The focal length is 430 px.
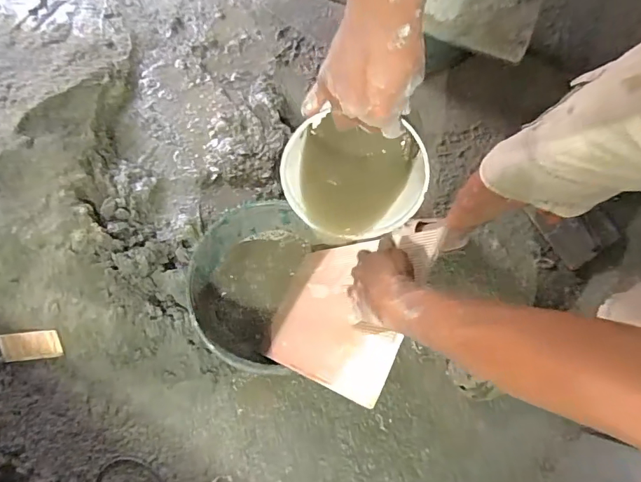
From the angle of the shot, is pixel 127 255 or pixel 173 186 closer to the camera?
pixel 127 255

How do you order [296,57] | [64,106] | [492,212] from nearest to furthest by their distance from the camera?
[492,212], [64,106], [296,57]

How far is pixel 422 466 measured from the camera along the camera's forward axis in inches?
41.29

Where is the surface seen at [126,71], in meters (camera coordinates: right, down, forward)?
(-0.572, -0.497, 1.218)

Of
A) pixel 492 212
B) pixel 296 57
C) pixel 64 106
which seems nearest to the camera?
pixel 492 212

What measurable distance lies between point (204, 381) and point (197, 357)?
0.221 ft

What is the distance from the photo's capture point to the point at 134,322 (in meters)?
0.97

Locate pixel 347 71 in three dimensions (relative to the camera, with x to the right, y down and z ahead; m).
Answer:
(0.021, -0.141, 0.366)

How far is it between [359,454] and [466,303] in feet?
2.60

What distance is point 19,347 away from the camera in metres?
1.01

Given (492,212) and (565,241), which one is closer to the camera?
(492,212)

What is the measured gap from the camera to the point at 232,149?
1.15 m

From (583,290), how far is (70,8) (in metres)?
1.69

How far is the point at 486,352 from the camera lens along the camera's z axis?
0.33 m

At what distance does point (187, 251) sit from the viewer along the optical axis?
3.440ft

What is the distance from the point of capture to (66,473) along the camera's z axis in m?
0.98

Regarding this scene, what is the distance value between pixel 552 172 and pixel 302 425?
769mm

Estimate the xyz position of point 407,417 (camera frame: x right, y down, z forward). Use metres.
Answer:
(0.207, 0.431, 1.045)

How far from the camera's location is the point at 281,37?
1.29 metres

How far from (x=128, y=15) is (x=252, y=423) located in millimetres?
1259

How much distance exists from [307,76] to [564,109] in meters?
0.80

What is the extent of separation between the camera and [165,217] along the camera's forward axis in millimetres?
1110

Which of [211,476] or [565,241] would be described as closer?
[211,476]
